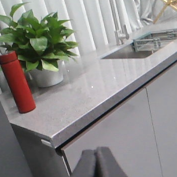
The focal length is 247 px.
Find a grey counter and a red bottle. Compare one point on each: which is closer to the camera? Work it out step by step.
Grey counter: at (99, 89), depth ~ 99.4 cm
Red bottle: at (16, 81), depth ~ 89.6 cm
Depths: 89.6 < 99.4
Answer: red bottle
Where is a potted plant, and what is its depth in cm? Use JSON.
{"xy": [39, 46], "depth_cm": 100.1}
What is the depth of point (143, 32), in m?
1.838
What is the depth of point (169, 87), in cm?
120.6
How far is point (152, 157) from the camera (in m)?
1.168
